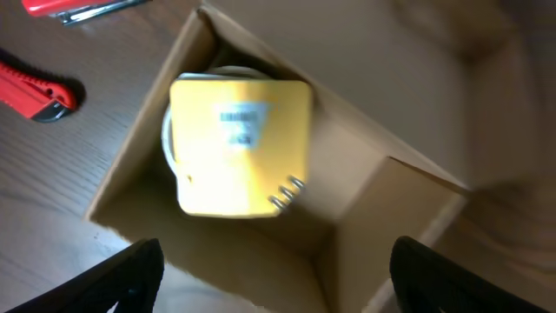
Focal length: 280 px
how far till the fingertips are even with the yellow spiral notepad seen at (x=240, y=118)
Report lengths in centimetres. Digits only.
8.1
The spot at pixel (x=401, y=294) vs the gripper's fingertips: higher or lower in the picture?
Lower.
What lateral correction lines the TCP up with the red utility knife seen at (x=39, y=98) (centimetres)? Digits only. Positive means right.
-18.7
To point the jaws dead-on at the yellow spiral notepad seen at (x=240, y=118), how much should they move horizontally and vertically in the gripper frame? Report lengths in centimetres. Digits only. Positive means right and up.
(-2.0, 2.4)
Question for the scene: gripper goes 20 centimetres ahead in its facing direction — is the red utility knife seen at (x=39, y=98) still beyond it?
No.
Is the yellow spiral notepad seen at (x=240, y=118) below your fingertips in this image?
No.
